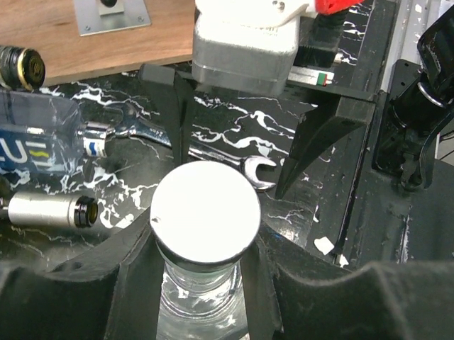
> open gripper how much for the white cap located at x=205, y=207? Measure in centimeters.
about 3.5 cm
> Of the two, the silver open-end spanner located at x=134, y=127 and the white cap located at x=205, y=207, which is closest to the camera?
the white cap
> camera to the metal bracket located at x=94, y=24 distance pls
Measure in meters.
about 0.427 m
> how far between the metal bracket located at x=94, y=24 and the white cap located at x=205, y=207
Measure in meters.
about 0.426 m
